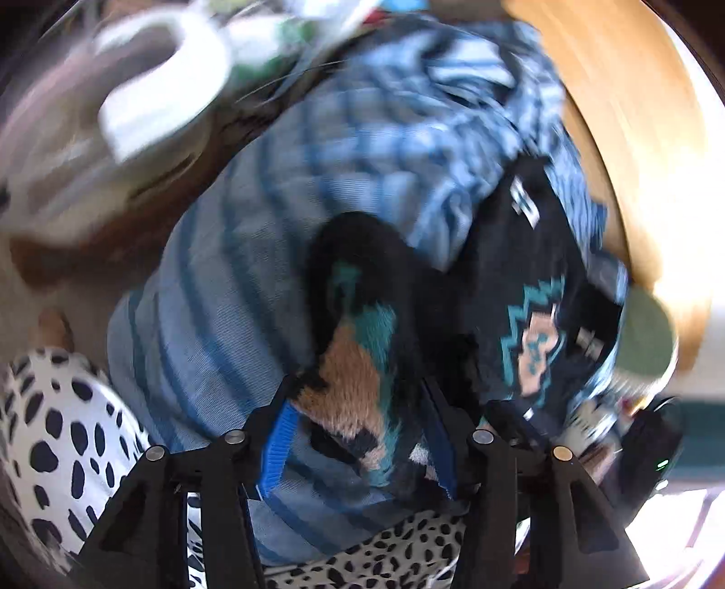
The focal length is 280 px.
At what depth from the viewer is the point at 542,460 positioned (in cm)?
6.5

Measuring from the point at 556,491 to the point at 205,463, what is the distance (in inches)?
3.83

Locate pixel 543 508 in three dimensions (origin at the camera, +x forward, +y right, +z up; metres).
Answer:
(0.050, 0.052, -0.060)

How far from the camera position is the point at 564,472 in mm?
54

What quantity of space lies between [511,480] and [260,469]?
0.07m

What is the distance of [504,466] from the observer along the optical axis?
5.9cm

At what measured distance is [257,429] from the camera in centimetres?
7.8

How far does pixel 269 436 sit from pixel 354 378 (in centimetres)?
4.3

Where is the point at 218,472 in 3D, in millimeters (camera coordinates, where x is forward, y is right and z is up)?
(55, -37, -46)

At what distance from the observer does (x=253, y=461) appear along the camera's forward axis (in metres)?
0.07

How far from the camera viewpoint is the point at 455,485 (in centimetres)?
6.2

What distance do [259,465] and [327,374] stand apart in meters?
0.05

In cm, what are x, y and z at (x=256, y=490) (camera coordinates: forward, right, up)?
(5.8, -2.8, -5.2)

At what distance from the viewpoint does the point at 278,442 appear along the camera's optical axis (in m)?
0.08

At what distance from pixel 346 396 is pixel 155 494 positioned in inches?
3.10

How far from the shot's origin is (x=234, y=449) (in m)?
0.07

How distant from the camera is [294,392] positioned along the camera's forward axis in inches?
4.01
